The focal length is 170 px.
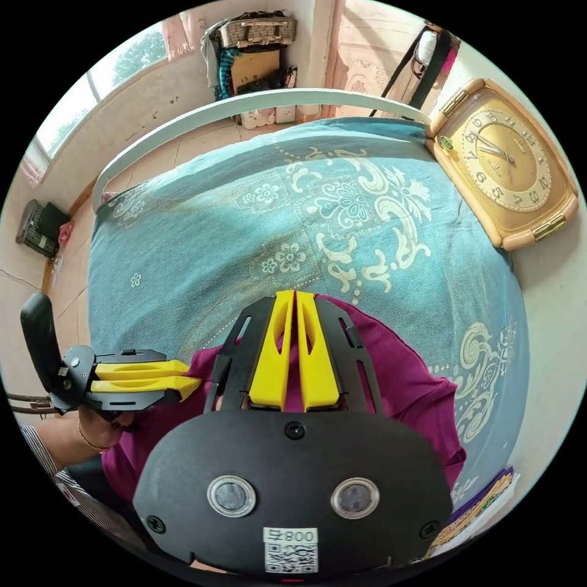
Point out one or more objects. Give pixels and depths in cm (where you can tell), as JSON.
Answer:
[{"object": "shirt", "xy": [403, 380], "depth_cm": 15.5}, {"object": "white bed rail", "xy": [245, 106]}]

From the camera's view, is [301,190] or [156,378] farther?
[301,190]

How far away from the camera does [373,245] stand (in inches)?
7.91

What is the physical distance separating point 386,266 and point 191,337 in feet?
0.82

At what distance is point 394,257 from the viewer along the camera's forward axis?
0.20m

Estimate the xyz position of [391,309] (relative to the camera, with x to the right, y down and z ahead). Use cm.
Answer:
(11.6, 1.2, 18.6)

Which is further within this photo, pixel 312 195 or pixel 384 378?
pixel 312 195

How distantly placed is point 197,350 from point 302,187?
0.25 metres

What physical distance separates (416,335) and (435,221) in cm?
19.4

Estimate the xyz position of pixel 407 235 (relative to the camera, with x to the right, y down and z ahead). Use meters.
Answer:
(0.162, -0.091, 0.205)

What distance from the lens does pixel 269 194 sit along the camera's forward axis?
0.688 ft

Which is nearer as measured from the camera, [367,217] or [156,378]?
[156,378]

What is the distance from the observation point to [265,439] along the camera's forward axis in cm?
4.2

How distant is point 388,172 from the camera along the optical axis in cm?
22.6

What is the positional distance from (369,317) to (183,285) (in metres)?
0.22

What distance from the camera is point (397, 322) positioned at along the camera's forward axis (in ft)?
0.60

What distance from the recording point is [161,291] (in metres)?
0.18

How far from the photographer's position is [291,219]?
20.3 cm
